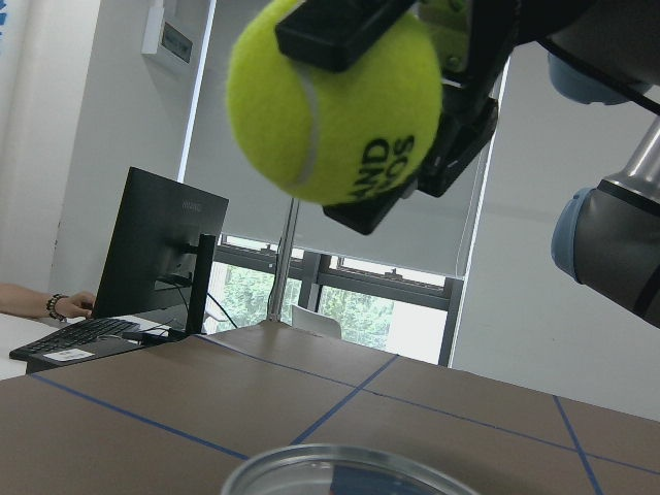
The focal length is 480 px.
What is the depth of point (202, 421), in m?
0.65
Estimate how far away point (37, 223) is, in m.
2.04
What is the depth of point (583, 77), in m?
0.32
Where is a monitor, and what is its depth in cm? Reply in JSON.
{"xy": [168, 226], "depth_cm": 113.5}
